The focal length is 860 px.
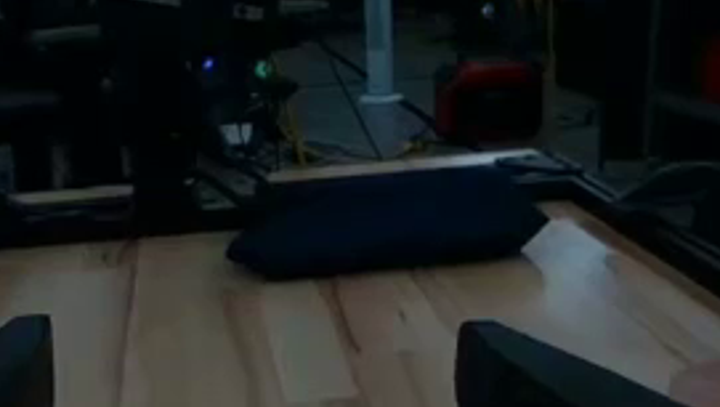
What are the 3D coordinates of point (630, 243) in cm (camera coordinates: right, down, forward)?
(20.0, 3.0, 70.9)

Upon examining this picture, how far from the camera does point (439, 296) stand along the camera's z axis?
619 millimetres

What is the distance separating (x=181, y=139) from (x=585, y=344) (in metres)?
0.381

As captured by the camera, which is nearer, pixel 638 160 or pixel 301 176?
pixel 301 176

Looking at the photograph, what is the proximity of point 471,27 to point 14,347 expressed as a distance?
213.79 inches

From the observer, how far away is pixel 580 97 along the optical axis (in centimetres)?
487.8

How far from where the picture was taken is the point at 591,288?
632 millimetres

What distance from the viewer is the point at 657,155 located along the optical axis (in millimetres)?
3855

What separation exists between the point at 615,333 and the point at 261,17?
0.305 m

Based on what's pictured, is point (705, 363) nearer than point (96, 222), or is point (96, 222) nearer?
point (705, 363)

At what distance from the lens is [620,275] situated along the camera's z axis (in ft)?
2.141

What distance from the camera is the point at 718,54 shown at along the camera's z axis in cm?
343.2

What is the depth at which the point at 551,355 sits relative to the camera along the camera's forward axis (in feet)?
0.324

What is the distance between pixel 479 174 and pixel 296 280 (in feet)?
0.696

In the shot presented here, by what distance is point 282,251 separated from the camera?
0.660 metres

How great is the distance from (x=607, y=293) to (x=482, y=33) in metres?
4.879

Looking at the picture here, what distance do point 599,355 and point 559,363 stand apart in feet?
1.517

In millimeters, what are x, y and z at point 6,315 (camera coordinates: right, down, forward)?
(-256, 82, 594)

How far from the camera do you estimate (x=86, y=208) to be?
0.793m

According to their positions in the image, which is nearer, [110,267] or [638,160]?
[110,267]

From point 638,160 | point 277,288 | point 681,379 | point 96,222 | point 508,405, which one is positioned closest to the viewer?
point 508,405

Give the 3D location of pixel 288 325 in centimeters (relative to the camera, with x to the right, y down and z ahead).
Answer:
(-4.9, 8.1, 57.7)

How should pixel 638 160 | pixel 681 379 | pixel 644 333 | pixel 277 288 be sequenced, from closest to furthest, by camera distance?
pixel 681 379 < pixel 644 333 < pixel 277 288 < pixel 638 160
